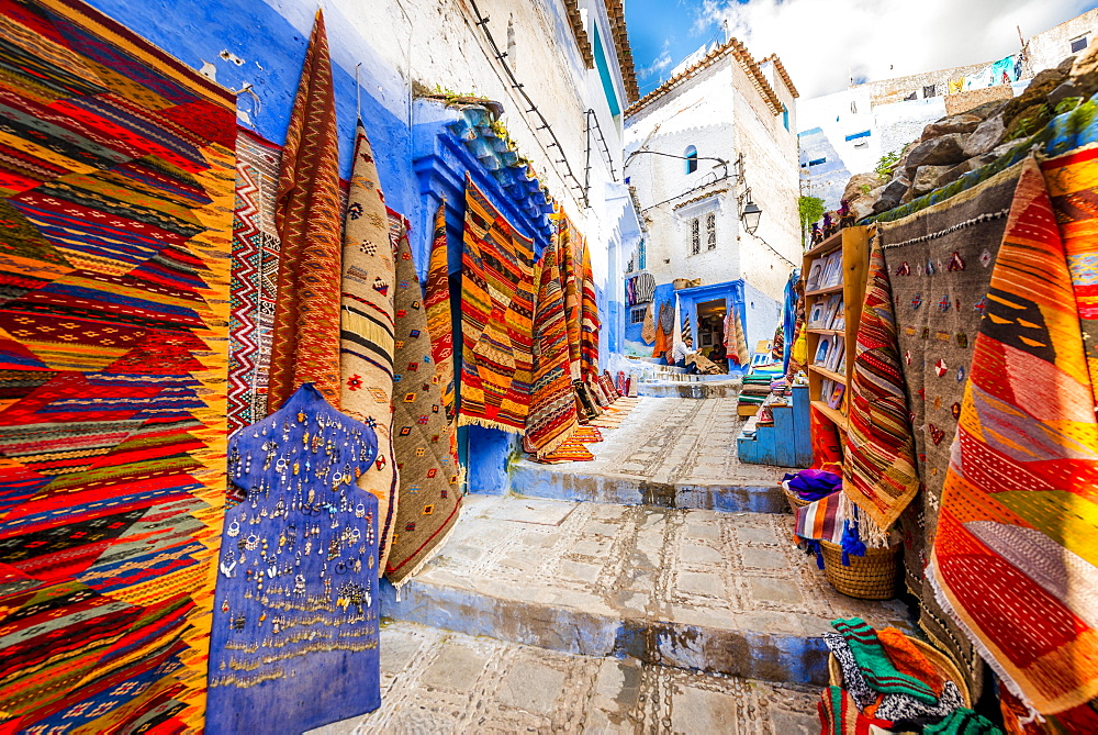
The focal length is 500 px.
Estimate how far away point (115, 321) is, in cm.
138.6
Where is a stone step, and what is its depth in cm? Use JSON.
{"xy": [636, 587], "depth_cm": 230.0}
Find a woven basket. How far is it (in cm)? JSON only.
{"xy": [931, 657], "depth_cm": 164.0}
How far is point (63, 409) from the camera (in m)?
1.293
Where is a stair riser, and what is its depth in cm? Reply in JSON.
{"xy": [612, 635], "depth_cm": 205.9}
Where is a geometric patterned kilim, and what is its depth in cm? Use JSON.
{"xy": [253, 279], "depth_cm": 176.2}
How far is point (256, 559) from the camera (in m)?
1.616
